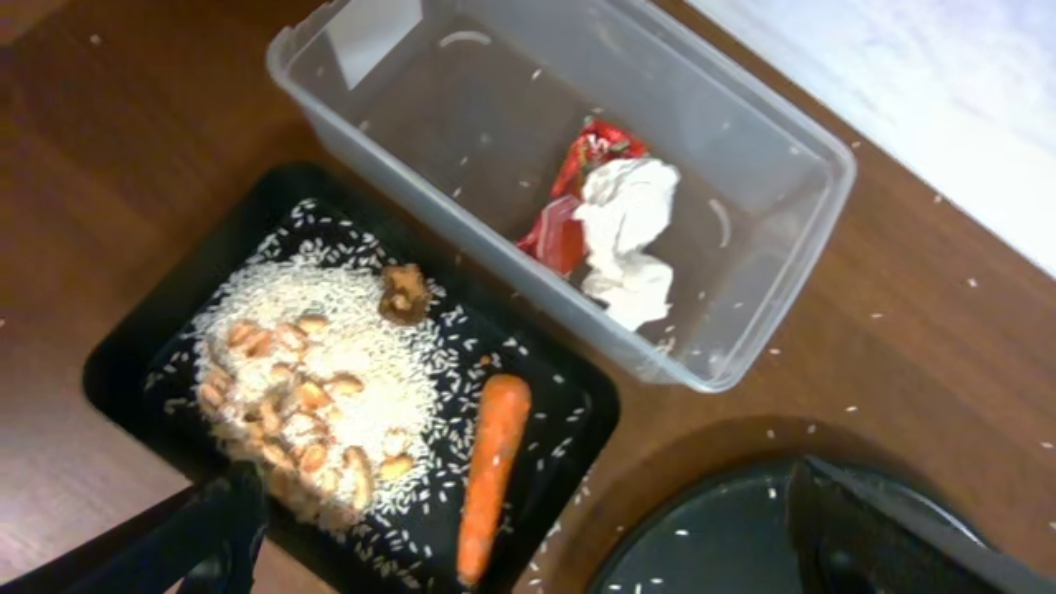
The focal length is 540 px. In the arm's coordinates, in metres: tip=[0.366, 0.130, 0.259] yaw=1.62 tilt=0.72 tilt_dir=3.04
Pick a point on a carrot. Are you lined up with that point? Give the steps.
Carrot: pixel (492, 479)
Where the gripper would land if it went straight down: (474, 452)
Offset right in the picture ≈ 0.012 m
Offset up in the picture ≈ -0.017 m
Picture right, in the arm's axes = (cos(yaw), sin(yaw)) = (cos(1.62), sin(1.62)) = (-0.049, 0.999)
Picture up, in the arm's axes = (-sin(yaw), cos(yaw)) = (-0.999, -0.049)
Move = offset right * picture right + offset up * picture up = 0.012 * (-0.049, 0.999) + (-0.017) * (-0.999, -0.049) = (0.016, 0.013) m
Goal = tip + move = (0.366, 0.130) + (0.016, 0.013) = (0.382, 0.143) m
Length of the move = sqrt(0.016^2 + 0.013^2) = 0.021 m
Lined up (within 0.02 m)? 0.021 >= 0.02, so no
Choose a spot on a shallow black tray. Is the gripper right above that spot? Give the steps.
Shallow black tray: pixel (157, 330)
Where the gripper would land if it went straight down: (474, 452)
Offset right in the picture ≈ -0.200 m
Offset up in the picture ≈ 0.070 m
Picture right, in the arm's axes = (cos(yaw), sin(yaw)) = (cos(1.62), sin(1.62)) = (-0.049, 0.999)
Picture up, in the arm's axes = (-sin(yaw), cos(yaw)) = (-0.999, -0.049)
Move = offset right * picture right + offset up * picture up = -0.200 * (-0.049, 0.999) + 0.070 * (-0.999, -0.049) = (-0.060, -0.203) m
Goal = tip + move = (0.366, 0.130) + (-0.060, -0.203) = (0.306, -0.073) m
Length of the move = sqrt((-0.060)^2 + (-0.203)^2) = 0.212 m
Lined up (within 0.02 m)? 0.212 >= 0.02, so no
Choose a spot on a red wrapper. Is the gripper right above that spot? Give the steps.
Red wrapper: pixel (576, 165)
Where the gripper would land if it went straight down: (474, 452)
Offset right in the picture ≈ 0.069 m
Offset up in the picture ≈ 0.204 m
Picture right, in the arm's axes = (cos(yaw), sin(yaw)) = (cos(1.62), sin(1.62)) = (-0.049, 0.999)
Picture up, in the arm's axes = (-sin(yaw), cos(yaw)) = (-0.999, -0.049)
Move = offset right * picture right + offset up * picture up = 0.069 * (-0.049, 0.999) + 0.204 * (-0.999, -0.049) = (-0.207, 0.059) m
Goal = tip + move = (0.366, 0.130) + (-0.207, 0.059) = (0.159, 0.189) m
Length of the move = sqrt((-0.207)^2 + 0.059^2) = 0.215 m
Lined up (within 0.02 m)? 0.215 >= 0.02, so no
